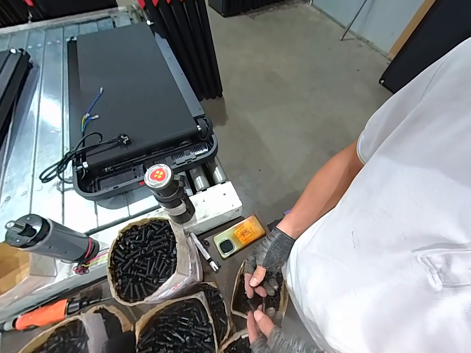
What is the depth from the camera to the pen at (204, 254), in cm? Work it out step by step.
Edges: (190, 232), (218, 271)
Real size parallel to the image plane ≈ 15.2 cm
Size in the image = √((218 - 190)² + (271 - 232)²) = 48 px
Focal length ≈ 210 px
Distance = focal length × real size / size in the image = 210 × 15.2 / 48 = 66.5 cm
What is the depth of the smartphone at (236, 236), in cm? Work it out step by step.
Edges: (217, 249), (261, 224)
Real size parallel to the image plane ≈ 16.8 cm
Size in the image = √((261 - 217)² + (249 - 224)²) = 51 px
Distance = focal length × real size / size in the image = 210 × 16.8 / 51 = 69.2 cm
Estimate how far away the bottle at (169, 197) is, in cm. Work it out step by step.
Edges: (153, 165), (190, 219)
Real size parallel to the image plane ≈ 17.7 cm
Size in the image = √((190 - 153)² + (219 - 165)²) = 65 px
Distance = focal length × real size / size in the image = 210 × 17.7 / 65 = 57.2 cm
